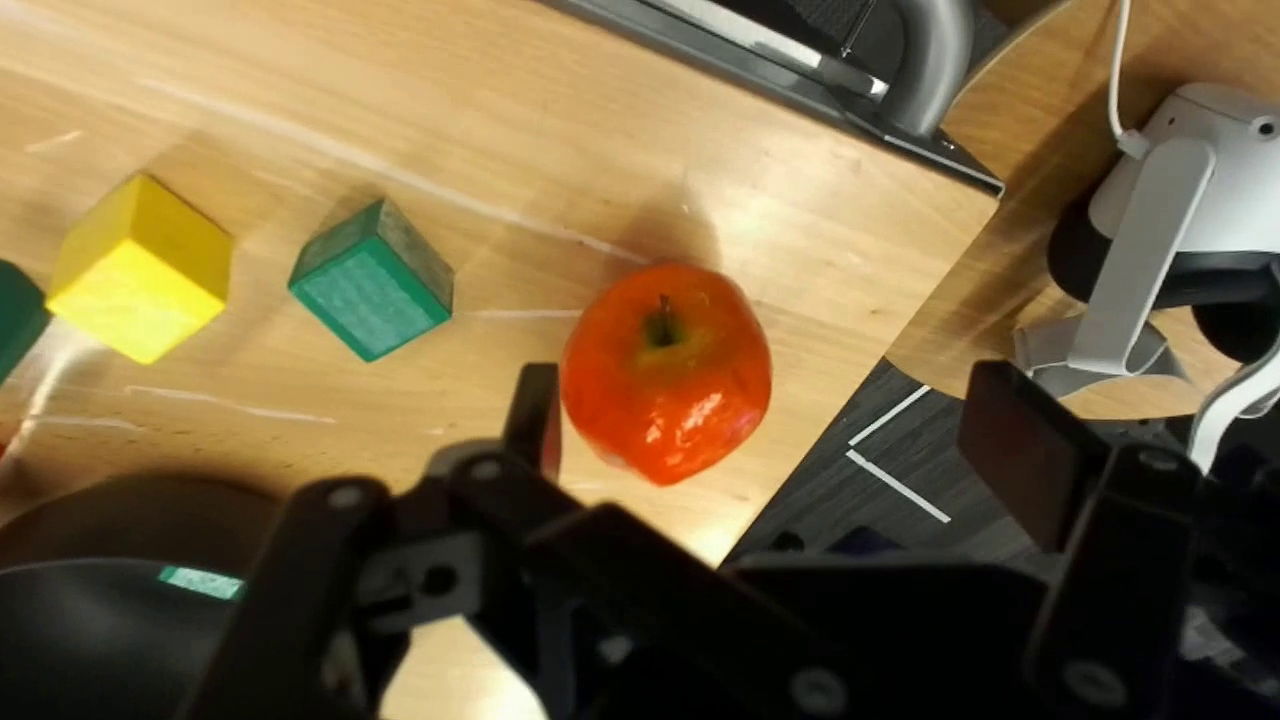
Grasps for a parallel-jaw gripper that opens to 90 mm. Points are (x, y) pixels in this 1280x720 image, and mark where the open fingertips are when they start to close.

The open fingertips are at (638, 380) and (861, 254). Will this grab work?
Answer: No

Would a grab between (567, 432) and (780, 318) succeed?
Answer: Yes

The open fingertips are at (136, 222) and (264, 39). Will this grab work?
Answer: No

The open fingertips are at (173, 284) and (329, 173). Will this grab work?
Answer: No

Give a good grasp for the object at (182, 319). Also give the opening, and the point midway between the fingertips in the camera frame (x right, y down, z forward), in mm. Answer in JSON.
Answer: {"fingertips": [[32, 281], [282, 229]], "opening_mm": 85, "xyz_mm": [-163, -37, 247]}

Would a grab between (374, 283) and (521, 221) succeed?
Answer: No

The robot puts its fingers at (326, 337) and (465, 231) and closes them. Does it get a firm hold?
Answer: Yes

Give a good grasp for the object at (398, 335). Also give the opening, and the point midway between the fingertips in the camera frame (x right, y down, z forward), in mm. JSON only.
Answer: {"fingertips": [[320, 186], [428, 340]], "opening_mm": 71, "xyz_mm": [-95, -34, 266]}

